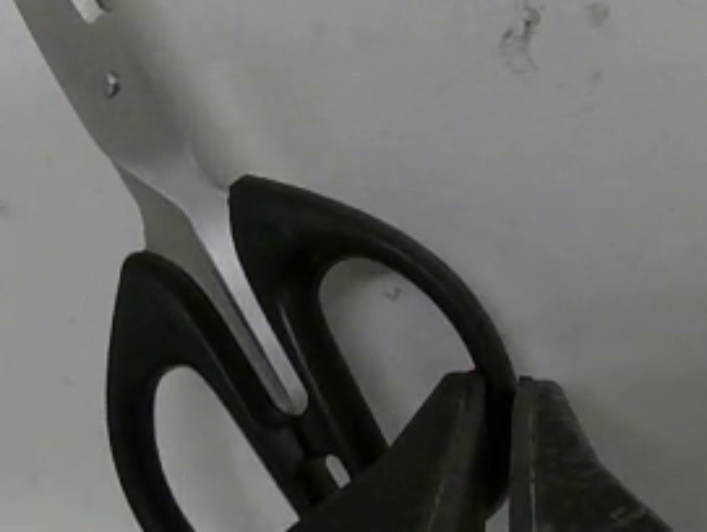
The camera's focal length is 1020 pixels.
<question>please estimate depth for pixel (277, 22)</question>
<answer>Estimated at 17.0 cm.</answer>
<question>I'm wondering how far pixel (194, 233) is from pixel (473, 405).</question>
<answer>It comes to 5.8 cm.</answer>
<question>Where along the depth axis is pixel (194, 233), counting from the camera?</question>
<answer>The depth is 16.4 cm.</answer>
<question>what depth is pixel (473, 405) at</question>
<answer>Close to 12.7 cm.</answer>
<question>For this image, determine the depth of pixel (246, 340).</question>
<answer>16.2 cm.</answer>
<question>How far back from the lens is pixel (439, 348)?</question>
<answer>Approximately 16.6 cm.</answer>
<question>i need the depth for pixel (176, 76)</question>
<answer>18.2 cm, roughly.</answer>
